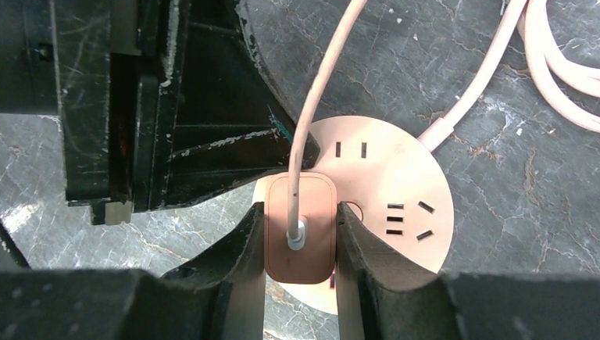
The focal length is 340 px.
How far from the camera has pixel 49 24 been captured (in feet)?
0.251

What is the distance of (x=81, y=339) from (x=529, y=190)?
205 mm

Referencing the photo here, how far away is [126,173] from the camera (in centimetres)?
10.3

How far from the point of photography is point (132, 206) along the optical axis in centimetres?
10.1

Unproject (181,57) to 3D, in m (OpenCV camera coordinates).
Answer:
(-0.030, -0.029, 0.086)

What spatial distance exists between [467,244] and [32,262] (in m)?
0.285

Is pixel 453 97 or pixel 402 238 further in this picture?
pixel 453 97

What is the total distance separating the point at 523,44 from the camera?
7.01 inches

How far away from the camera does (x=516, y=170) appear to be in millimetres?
179

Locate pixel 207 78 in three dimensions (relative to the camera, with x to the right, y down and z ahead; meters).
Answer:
(-0.029, -0.029, 0.107)

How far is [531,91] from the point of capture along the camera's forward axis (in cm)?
17.7

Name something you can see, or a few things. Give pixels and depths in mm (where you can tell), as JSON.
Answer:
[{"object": "salmon plug", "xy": [308, 227], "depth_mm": 127}, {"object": "thin pink cable", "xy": [319, 91]}]

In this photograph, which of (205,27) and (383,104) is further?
(383,104)

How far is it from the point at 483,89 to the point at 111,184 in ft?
0.549

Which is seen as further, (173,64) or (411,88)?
(411,88)

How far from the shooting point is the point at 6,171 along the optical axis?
0.789 feet

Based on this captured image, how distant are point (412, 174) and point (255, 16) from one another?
13.3cm

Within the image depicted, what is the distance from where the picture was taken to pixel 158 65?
3.50 inches
